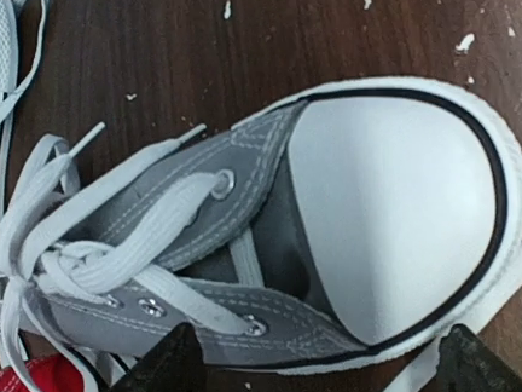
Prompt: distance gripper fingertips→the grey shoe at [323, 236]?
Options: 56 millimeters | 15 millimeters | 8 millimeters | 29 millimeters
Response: 29 millimeters

